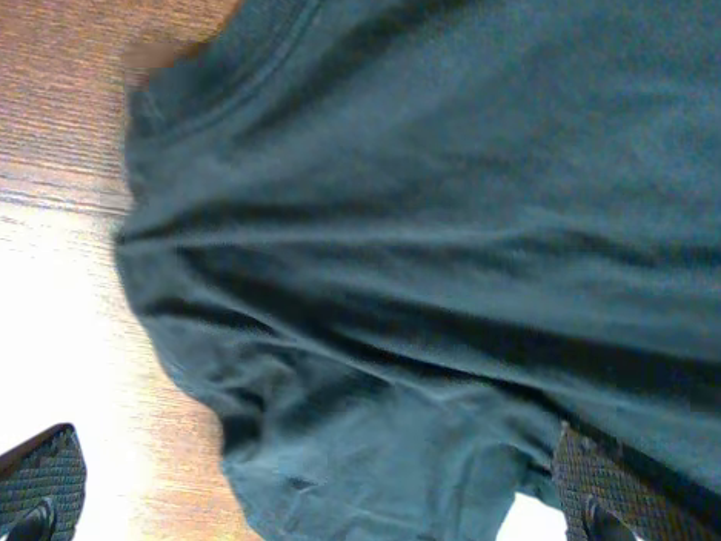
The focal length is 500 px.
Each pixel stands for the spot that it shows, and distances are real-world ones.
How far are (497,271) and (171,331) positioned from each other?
16.4 cm

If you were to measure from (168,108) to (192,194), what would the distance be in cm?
3.8

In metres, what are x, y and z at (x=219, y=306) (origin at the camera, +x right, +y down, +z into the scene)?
(-0.070, 0.018, 0.242)

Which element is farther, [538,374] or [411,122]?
[538,374]

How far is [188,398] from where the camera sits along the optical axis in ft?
0.893

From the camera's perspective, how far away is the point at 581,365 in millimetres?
269

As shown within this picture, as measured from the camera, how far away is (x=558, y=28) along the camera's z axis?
0.647ft

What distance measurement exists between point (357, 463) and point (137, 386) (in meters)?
0.135

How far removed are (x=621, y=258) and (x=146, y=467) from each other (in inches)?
11.31

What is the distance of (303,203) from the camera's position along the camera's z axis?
0.223 meters

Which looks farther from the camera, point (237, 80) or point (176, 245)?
point (176, 245)

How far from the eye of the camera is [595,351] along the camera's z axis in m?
0.265

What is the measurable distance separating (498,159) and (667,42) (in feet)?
0.243

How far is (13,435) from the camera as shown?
0.279m

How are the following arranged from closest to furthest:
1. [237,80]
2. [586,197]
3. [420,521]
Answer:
[237,80] < [586,197] < [420,521]

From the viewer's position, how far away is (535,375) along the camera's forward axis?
27.1 centimetres

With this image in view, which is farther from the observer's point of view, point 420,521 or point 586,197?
point 420,521

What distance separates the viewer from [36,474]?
75mm

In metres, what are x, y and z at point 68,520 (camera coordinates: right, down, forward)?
(-0.053, 0.045, 0.085)

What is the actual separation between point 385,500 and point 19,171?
0.272 metres

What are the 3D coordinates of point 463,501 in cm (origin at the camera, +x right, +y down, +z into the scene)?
(6.4, 14.5, 31.7)

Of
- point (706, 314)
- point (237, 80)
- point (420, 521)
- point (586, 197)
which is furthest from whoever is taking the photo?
point (420, 521)

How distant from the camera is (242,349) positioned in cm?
25.4
